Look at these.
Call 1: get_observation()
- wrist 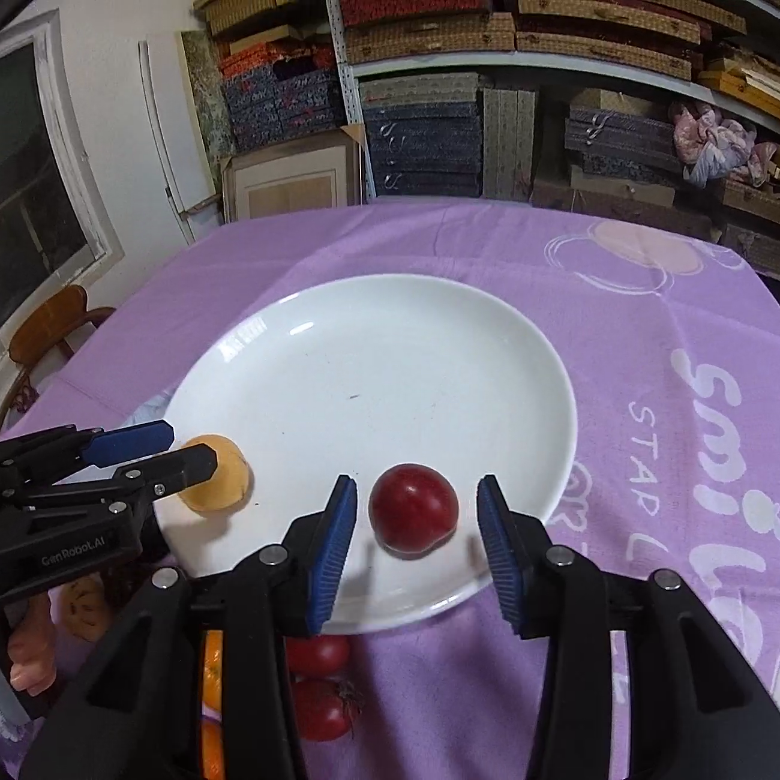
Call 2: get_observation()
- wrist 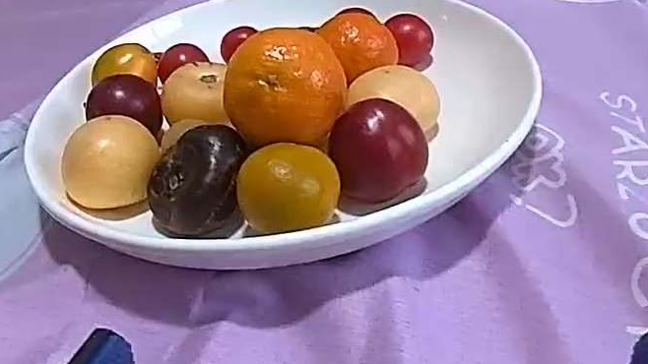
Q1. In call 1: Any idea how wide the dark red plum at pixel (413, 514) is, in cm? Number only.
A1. 4.0

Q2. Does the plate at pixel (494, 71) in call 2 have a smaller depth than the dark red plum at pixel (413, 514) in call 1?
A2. no

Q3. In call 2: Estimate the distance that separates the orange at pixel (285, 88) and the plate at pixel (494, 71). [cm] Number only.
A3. 13.1

